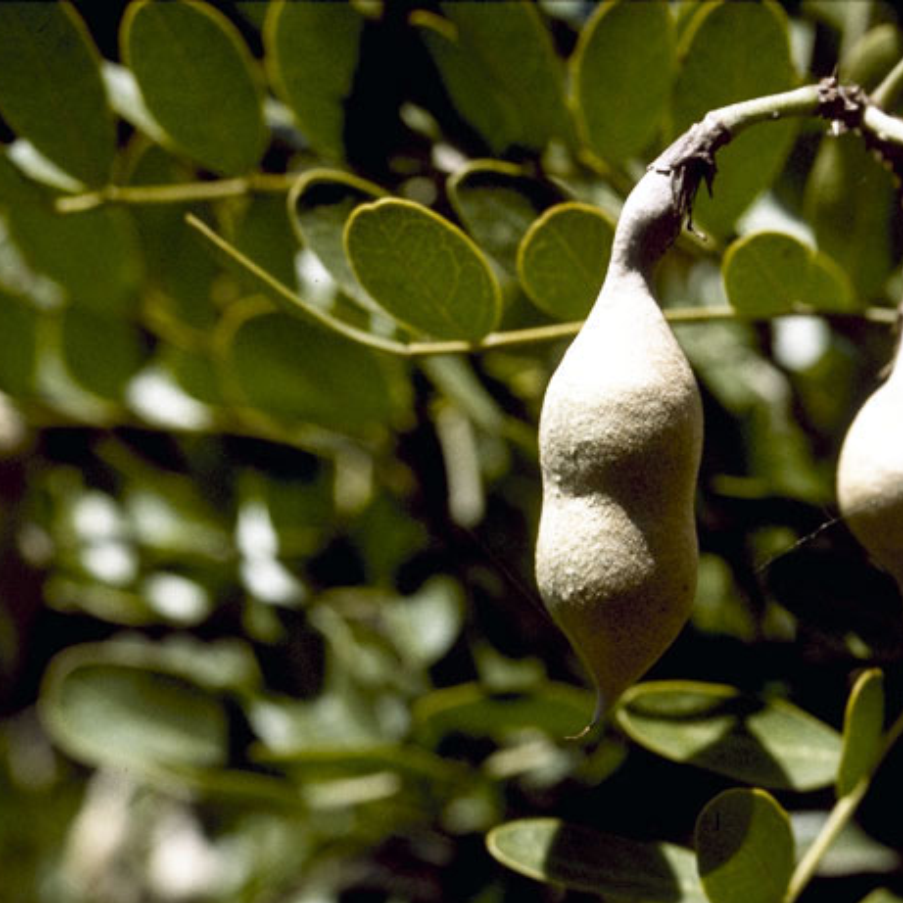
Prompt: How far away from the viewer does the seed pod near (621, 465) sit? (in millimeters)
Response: 222 millimeters

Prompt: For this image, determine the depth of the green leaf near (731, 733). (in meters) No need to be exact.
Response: 0.27 meters

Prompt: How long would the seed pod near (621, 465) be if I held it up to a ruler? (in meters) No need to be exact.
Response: 0.05 meters

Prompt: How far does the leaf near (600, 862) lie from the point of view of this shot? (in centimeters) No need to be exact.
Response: 26 centimeters

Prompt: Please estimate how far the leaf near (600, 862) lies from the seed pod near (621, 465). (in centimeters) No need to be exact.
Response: 6 centimeters

